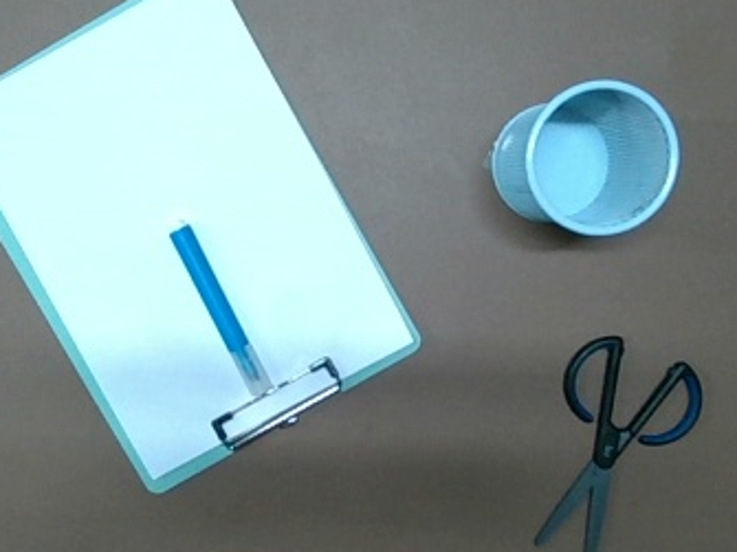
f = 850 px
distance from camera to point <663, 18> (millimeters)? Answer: The camera is 601 mm from point <663, 18>.
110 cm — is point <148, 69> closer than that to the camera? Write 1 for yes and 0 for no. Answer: 1
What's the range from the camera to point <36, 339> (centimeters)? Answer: It's about 58.3 cm away.
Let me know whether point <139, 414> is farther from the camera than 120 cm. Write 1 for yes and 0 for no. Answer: 0
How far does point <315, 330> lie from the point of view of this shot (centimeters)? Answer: 59.5 cm or so.
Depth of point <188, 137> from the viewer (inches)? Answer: Close to 22.8 in.
